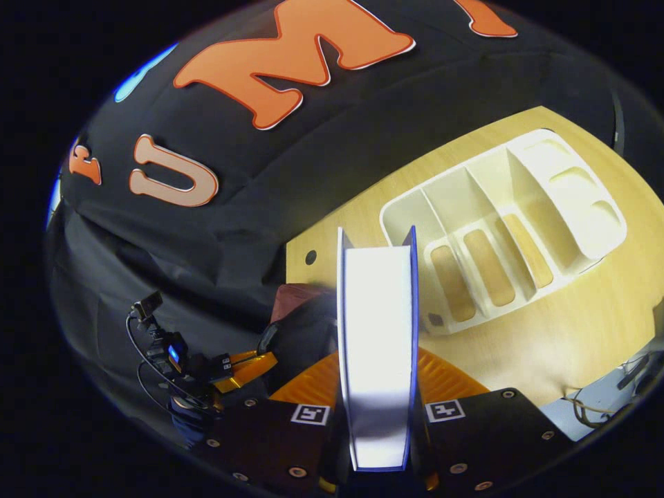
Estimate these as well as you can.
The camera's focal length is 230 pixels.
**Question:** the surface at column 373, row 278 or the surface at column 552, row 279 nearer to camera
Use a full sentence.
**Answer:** Of the surface at column 373, row 278 and the surface at column 552, row 279, nearest the camera position is the surface at column 373, row 278.

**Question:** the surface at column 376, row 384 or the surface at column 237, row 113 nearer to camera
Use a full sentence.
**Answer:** Of the surface at column 376, row 384 and the surface at column 237, row 113, nearest the camera position is the surface at column 376, row 384.

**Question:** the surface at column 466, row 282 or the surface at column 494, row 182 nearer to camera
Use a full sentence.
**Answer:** Of the surface at column 466, row 282 and the surface at column 494, row 182, nearest the camera position is the surface at column 494, row 182.

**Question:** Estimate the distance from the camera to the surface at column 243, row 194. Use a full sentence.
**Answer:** The distance between the lens and the surface at column 243, row 194 is 0.586 m.

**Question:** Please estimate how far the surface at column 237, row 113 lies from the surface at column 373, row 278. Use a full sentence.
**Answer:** Measured in 3D, the distance from the surface at column 237, row 113 to the surface at column 373, row 278 is 0.451 m.

